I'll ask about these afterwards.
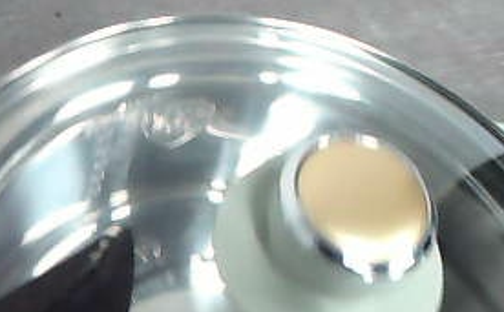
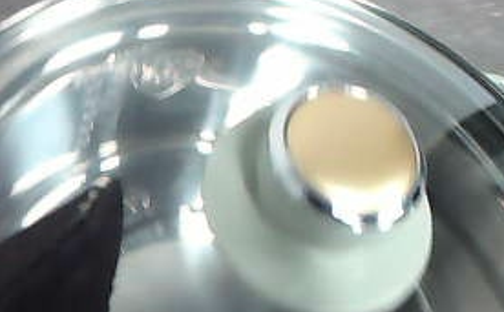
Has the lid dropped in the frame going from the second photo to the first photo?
yes

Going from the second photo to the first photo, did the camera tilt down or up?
up

